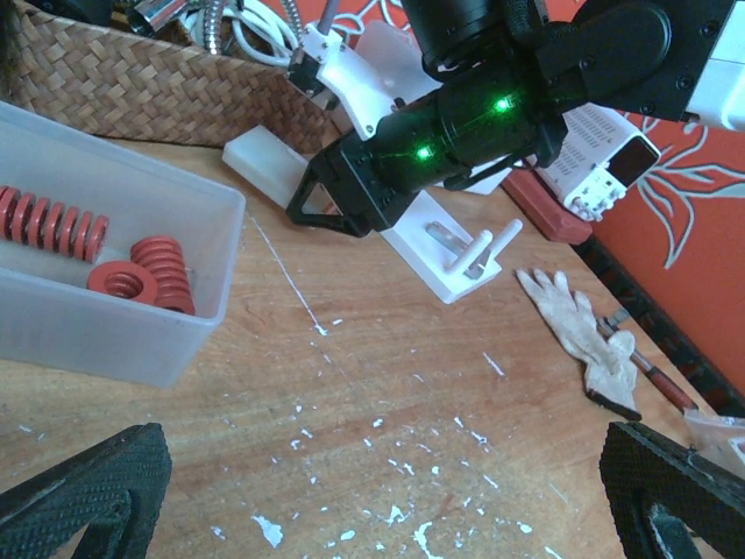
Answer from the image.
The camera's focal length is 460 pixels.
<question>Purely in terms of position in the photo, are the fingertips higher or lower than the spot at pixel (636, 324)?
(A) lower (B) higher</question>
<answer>A</answer>
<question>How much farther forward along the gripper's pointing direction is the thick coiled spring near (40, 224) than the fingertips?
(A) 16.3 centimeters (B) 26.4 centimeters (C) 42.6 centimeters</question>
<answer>A</answer>
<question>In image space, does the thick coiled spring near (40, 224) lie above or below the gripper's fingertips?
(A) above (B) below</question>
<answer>A</answer>
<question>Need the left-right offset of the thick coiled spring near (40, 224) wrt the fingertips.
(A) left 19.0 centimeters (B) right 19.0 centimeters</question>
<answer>A</answer>
